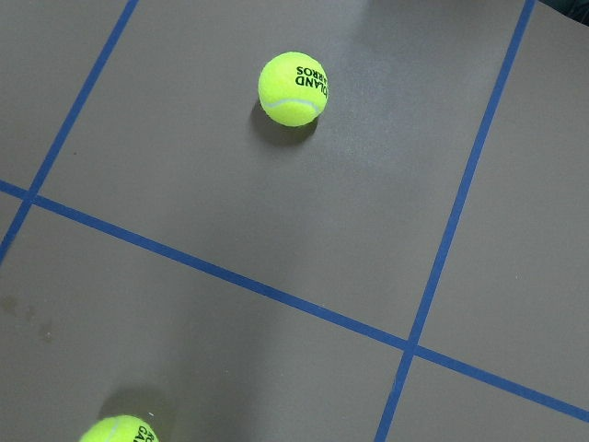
Prompt: What is the distance between the camera and the spot at [550, 296]?
Response: Its depth is about 42.3 cm.

Prompt: Measure how far the spot at [420, 215] and the spot at [384, 279] are from each other.
Response: roughly 7.5 cm

Prompt: From this vantage point, how far off is the spot at [586, 132]?
Response: About 45.2 cm.

Prompt: Say how far the spot at [550, 296] is from the spot at [569, 192].
Response: The distance is about 11.0 cm.

Prompt: How far is the spot at [300, 222] from where the picture was taken?
Response: Looks like 42.6 cm.

Prompt: From the camera, how far is the spot at [420, 215]?
Response: 43.1 cm, roughly.

Prompt: please estimate depth for the spot at [569, 192]
Response: Approximately 44.1 cm.

Prompt: What's the camera depth reading for the spot at [166, 285]?
Response: About 41.1 cm from the camera.

